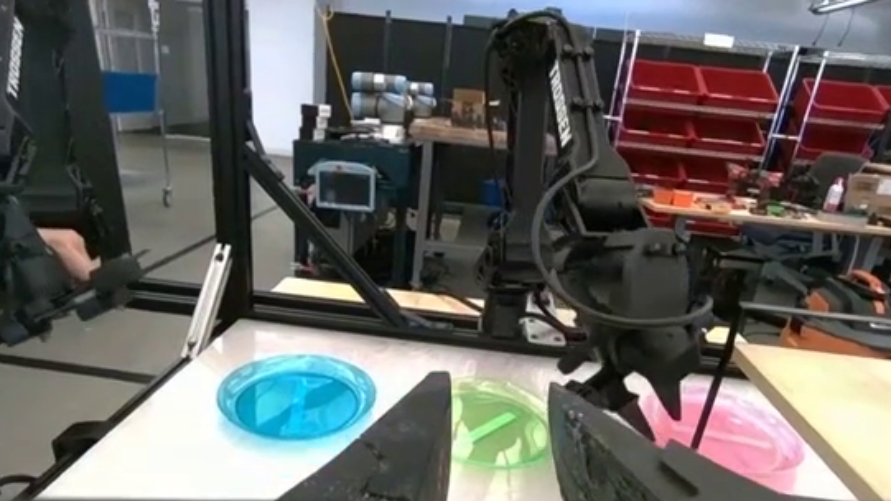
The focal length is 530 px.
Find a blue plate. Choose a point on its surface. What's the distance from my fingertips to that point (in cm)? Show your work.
Where the fingertips would meet: at (492, 390), depth ≈ 10.9 cm
Blue plate: at (293, 396), depth ≈ 54.3 cm
Ahead = object depth − fingertip depth = 54.3 − 10.9 = 43.4 cm
Right of the fingertips ≈ -16.0 cm
Down from the fingertips ≈ 8.0 cm
Straight-line distance = √(ahead² + right² + down²) = √(43.4² + (-16.0)² + 8.0²) = 46.9 cm
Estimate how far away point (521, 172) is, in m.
0.63
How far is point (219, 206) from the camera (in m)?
0.66
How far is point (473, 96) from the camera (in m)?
3.27
